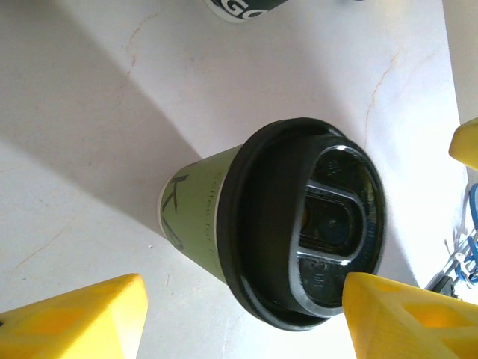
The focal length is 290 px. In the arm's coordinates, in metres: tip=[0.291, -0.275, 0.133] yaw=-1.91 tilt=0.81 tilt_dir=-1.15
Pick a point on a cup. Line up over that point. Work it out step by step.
Cup: pixel (202, 217)
Where the gripper would land: (226, 281)
Offset right in the picture ~ 0.005 m (measured in the arm's xy plane; from this camera angle, the point appears left of the landing spot)
Offset up in the picture ~ 0.021 m
Picture right, in the arm's axes = (cos(yaw), sin(yaw)) = (cos(-1.91), sin(-1.91)) = (-0.333, -0.943)
Picture up, in the arm's axes = (-sin(yaw), cos(yaw)) = (0.943, -0.333)
Move = offset right * picture right + offset up * picture up = 0.005 * (-0.333, -0.943) + 0.021 * (0.943, -0.333) = (0.018, -0.012) m
Target = tip + move = (0.291, -0.275) + (0.018, -0.012) = (0.309, -0.287) m
Length of the move = sqrt(0.018**2 + (-0.012)**2) = 0.022 m
Already lined up (within 0.02 m)? 0.022 >= 0.02, so no
